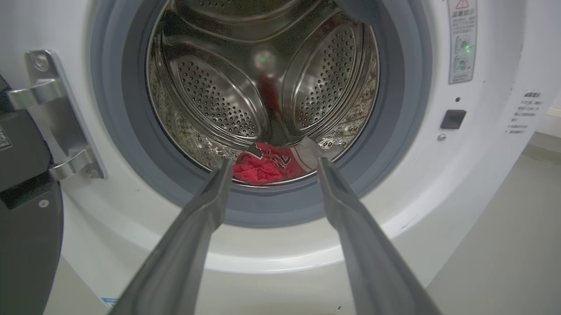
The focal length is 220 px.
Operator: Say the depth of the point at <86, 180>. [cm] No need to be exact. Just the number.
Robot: 25
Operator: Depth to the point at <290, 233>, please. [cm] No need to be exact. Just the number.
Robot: 32
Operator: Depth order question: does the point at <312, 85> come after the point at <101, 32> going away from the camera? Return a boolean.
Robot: True
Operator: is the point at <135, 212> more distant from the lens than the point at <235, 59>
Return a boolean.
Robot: False
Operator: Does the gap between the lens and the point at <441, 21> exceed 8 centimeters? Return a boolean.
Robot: True
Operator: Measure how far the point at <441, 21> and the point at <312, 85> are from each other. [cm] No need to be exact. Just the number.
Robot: 43
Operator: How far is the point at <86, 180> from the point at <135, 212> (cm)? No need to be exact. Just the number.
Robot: 7
